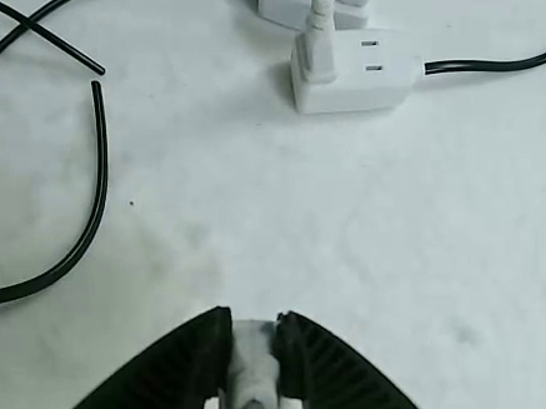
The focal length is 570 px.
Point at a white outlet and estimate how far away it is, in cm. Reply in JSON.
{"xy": [361, 74], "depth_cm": 23.0}
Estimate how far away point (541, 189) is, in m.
0.246
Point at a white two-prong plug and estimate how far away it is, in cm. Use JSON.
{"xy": [250, 374], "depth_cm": 12.0}
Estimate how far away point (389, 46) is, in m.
0.235
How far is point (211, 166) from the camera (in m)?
0.234
